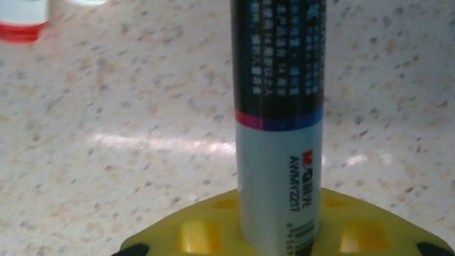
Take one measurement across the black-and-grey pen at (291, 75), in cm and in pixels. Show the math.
Real size ≈ 1.5 cm
Edge pixels: (234, 75), (324, 75)
Size in pixels = 324 - 234 = 90 px
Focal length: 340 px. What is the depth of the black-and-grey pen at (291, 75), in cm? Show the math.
Distance = focal length × real size / size in pixels = 340 × 1.5 / 90 = 5.7 cm
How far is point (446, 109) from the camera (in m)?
0.115
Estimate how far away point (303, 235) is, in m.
0.062
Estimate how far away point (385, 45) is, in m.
0.110
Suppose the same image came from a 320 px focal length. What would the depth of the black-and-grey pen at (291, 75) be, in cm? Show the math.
Distance = focal length × real size / size in pixels = 320 × 1.5 / 90 = 5.3 cm
